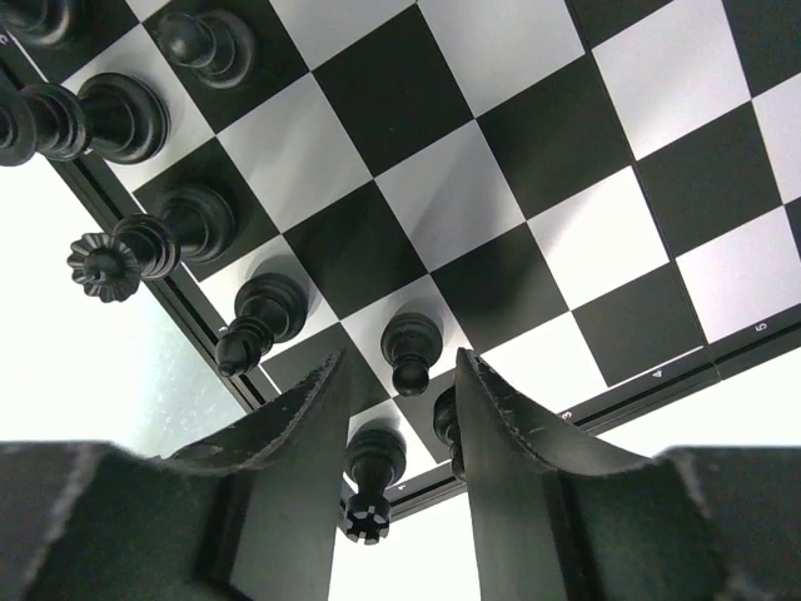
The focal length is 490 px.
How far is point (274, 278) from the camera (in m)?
0.160
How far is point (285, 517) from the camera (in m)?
0.069
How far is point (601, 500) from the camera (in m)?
0.045
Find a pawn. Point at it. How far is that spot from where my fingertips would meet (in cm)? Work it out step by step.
Where the fingertips would meet: at (402, 358), depth: about 14.9 cm
Pawn: at (411, 351), depth: about 15.7 cm
Forward = object depth - fingertip depth = 15.7 - 14.9 = 0.8 cm
Right of the fingertips: about 0.3 cm
Down from the fingertips: about -0.2 cm
Distance = sqrt(forward^2 + right^2 + down^2) = sqrt(0.8^2 + 0.3^2 + (-0.2)^2) = 0.9 cm
